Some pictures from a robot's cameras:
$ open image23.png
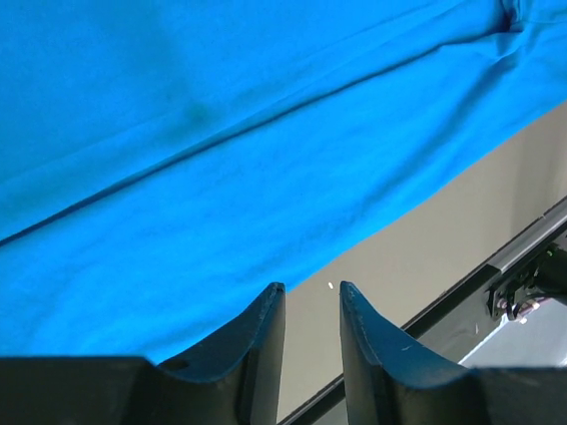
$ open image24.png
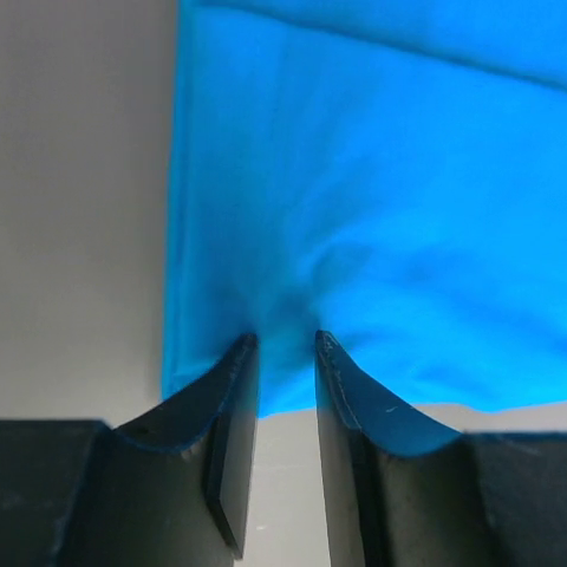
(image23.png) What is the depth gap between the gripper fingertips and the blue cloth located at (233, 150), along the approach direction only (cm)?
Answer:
8.9 centimeters
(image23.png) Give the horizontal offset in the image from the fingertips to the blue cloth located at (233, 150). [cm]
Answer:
4.2 centimeters left
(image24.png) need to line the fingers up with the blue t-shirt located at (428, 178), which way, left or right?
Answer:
Right
